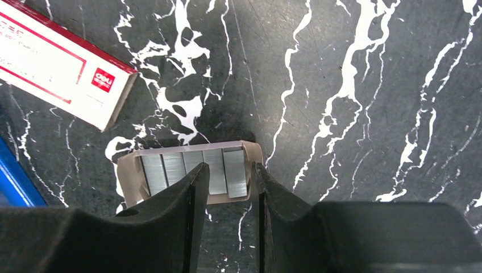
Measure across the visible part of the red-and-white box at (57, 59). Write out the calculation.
Actual size: about 3.8 cm
Opposite edges: (36, 96), (72, 34)
Apparent size = sqrt((72 - 36)^2 + (96 - 34)^2) = 72 px
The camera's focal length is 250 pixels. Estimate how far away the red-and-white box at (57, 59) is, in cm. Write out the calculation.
Depth = focal length * actual size / apparent size = 250 * 3.8 / 72 = 13.2 cm
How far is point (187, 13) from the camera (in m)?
0.130
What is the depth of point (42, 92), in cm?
12.8
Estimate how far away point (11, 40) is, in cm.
11.7
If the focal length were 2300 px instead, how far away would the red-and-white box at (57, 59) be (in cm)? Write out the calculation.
Depth = focal length * actual size / apparent size = 2300 * 3.8 / 72 = 121.4 cm
